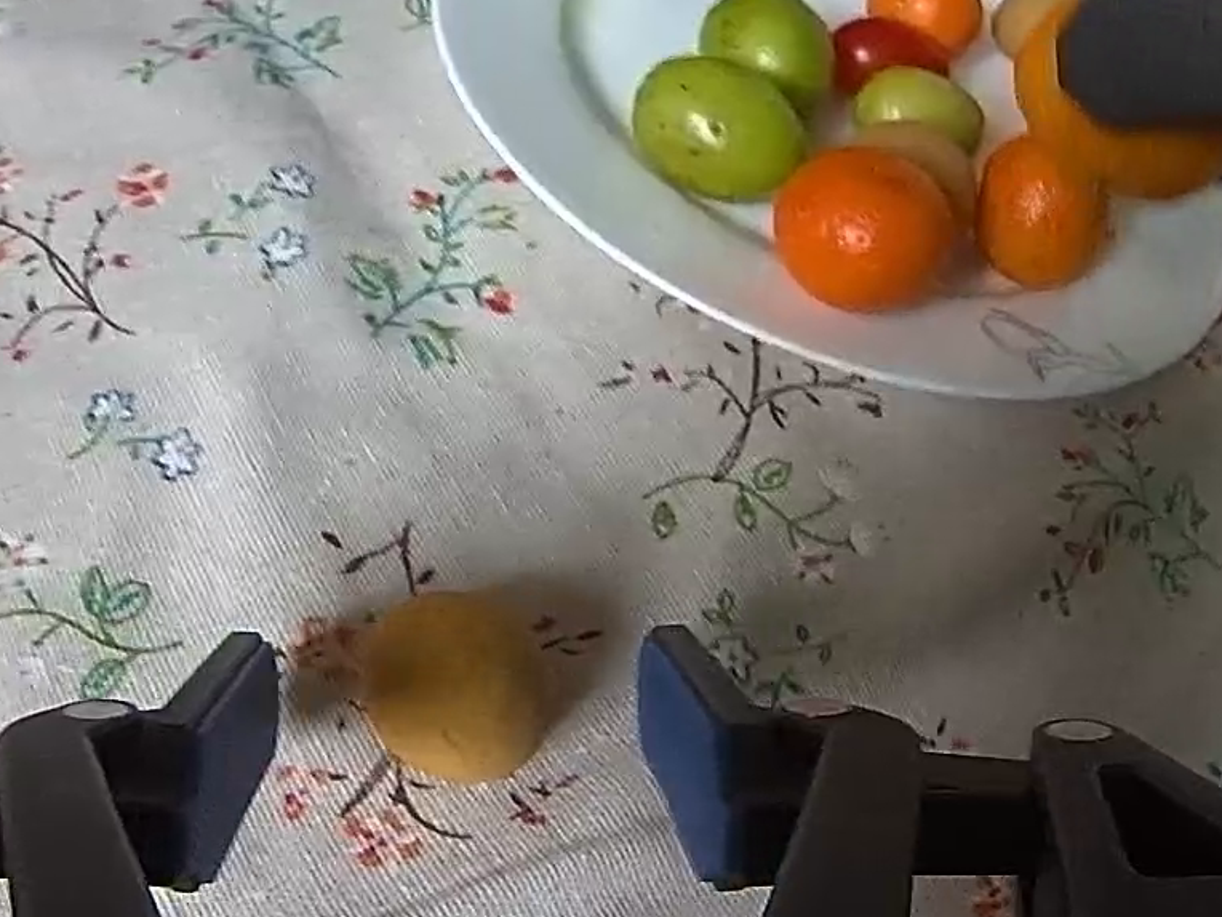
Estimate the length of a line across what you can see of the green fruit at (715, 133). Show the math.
True size ≈ 2.7 cm
Edge pixels: (691, 192), (744, 67)
Apparent size = √((744 - 691)² + (192 - 67)²) = 136 px
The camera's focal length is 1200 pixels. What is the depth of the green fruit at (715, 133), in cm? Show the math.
Depth = focal length × true size / apparent size = 1200 × 2.7 / 136 = 23.8 cm
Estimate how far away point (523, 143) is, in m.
0.226
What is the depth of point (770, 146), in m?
0.222
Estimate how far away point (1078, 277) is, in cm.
23.2
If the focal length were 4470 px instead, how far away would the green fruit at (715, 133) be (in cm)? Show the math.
Depth = focal length × true size / apparent size = 4470 × 2.7 / 136 = 88.7 cm
